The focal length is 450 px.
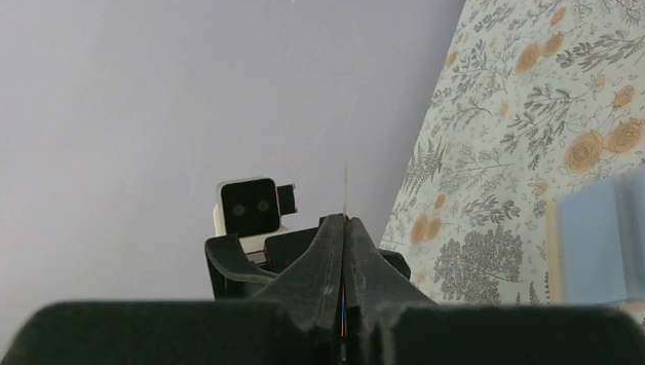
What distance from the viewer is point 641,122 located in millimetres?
331

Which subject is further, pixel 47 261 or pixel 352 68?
pixel 352 68

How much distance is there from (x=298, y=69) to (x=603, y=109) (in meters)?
0.489

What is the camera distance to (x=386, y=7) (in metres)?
0.781

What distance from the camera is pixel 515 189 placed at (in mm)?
450

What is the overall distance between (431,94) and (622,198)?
1.712 ft

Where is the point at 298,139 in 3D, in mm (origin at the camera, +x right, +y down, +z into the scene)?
(-39, -73, 751)

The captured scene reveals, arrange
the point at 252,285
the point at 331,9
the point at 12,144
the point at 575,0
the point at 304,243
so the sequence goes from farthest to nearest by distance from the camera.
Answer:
the point at 331,9 > the point at 12,144 > the point at 575,0 > the point at 304,243 > the point at 252,285

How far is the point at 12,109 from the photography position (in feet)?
2.148

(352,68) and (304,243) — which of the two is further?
(352,68)

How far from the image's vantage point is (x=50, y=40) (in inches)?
26.09

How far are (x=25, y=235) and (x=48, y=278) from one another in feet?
0.228

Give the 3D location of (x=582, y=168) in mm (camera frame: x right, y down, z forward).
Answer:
(227, -13, 373)

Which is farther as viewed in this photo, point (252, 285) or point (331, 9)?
point (331, 9)

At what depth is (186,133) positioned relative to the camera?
0.711 metres

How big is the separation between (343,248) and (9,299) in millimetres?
728

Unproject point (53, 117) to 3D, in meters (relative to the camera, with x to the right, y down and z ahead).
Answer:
(-0.393, -0.095, 0.668)

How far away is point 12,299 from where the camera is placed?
66.3cm

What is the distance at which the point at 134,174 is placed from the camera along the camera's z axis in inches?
27.36

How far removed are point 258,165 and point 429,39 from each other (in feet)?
1.270

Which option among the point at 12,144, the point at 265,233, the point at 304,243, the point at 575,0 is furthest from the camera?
the point at 12,144

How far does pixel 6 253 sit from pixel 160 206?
0.217 m

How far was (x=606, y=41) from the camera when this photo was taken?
0.398m
